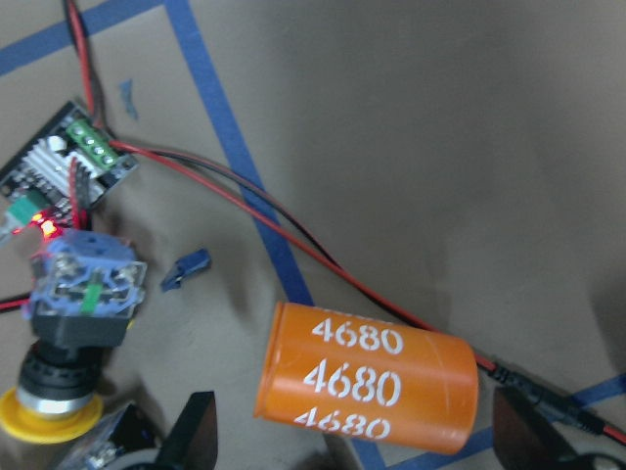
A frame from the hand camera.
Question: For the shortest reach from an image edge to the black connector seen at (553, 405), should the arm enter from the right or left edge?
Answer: right

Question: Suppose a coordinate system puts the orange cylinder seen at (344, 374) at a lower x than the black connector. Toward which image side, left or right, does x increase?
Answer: right

